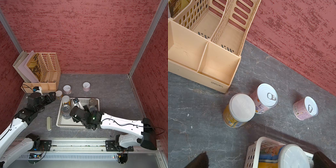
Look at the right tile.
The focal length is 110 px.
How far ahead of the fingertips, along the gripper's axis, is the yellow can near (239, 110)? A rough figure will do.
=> around 15 cm
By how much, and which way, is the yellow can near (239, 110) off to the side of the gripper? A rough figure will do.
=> left by 5 cm
